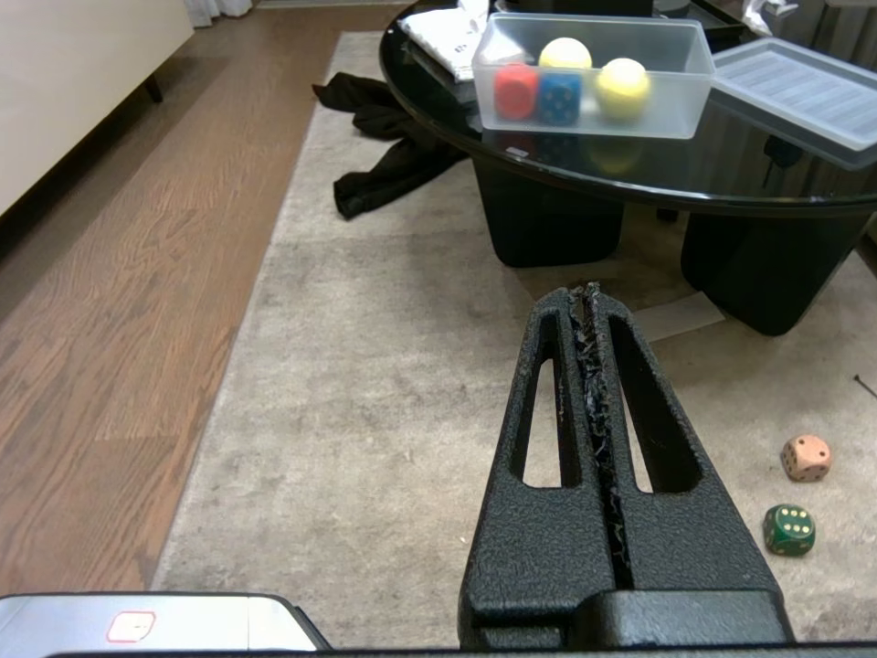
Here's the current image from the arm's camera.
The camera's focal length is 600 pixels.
Q: is the cream die near 805,459 too wide for a gripper opening of 15cm?
A: No
Q: For horizontal centring in the photo, must the dark green die near 788,531 travel left or right?
A: Left
Q: Which way, right or left, should the cream die near 805,459 be shifted to be centred horizontally in the image?
A: Left
